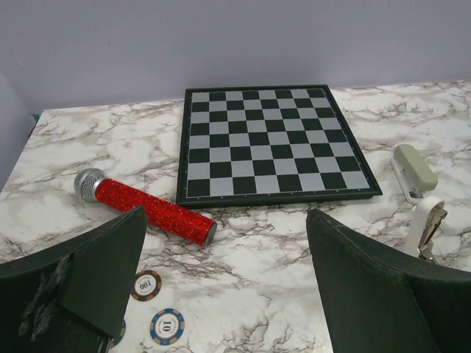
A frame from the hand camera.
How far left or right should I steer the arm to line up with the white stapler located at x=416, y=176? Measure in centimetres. 27.7 cm to the right
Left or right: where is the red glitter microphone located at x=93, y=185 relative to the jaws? left
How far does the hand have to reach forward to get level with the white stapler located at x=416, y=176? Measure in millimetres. 199 mm
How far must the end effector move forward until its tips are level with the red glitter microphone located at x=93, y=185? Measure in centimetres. 18.4 cm
